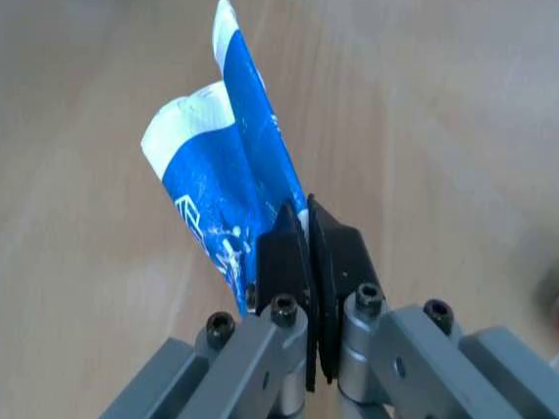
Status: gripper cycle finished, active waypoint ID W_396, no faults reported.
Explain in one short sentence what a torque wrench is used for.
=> It tightens a bolt or nut to a specific torque.
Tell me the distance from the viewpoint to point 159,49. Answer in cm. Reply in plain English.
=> From where the picture was taken, point 159,49 is about 37.0cm away.
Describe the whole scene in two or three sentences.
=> A gripper with black fingertips and grey linkages holds a crumpled blue and white wrapper. Behind it is a light brown surface with a faint wood grain, slightly out of focus.
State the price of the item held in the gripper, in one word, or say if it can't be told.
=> Unknown
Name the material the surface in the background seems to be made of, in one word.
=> Wood
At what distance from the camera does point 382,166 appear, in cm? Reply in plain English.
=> Point 382,166 has a depth from the camera of 29.2cm.
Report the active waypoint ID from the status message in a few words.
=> Waypoint W_396
